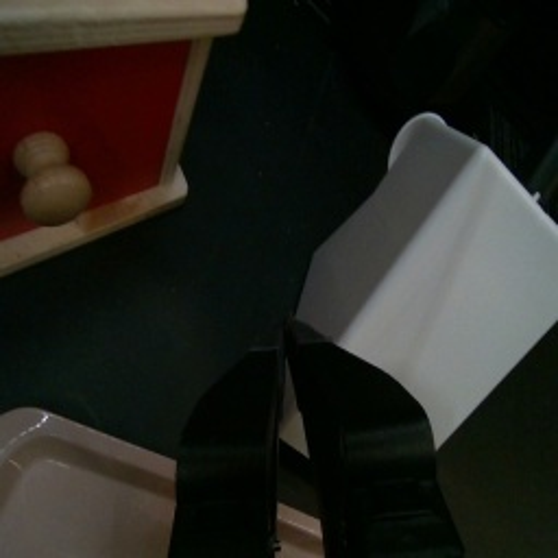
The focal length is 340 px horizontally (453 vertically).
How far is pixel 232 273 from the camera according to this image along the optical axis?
0.695 ft

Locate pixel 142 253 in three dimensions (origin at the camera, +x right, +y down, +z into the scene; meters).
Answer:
(-0.076, -0.012, 0.190)

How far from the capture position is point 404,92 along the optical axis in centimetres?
31.2

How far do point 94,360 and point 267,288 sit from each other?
0.102 metres

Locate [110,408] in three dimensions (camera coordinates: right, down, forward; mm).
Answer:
(-82, 46, 163)

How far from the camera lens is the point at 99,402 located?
0.162m

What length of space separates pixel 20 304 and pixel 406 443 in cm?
17.2

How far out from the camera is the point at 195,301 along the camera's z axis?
196 millimetres

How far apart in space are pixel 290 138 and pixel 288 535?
8.00 inches

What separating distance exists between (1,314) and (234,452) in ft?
0.475

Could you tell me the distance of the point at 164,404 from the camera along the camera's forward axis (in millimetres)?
175

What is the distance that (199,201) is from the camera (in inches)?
8.46

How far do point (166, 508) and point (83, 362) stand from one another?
0.216 ft

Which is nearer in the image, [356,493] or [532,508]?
[356,493]

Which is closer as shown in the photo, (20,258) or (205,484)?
(205,484)

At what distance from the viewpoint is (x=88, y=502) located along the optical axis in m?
0.149

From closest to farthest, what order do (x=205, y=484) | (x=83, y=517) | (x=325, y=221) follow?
(x=205, y=484)
(x=83, y=517)
(x=325, y=221)

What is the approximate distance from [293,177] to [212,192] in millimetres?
66

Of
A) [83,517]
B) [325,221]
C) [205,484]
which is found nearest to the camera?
[205,484]

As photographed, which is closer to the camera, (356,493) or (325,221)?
(356,493)

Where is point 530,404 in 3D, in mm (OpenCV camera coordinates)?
(235, 86, 317)

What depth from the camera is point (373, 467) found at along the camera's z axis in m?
0.070

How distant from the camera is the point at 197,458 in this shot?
2.76 inches
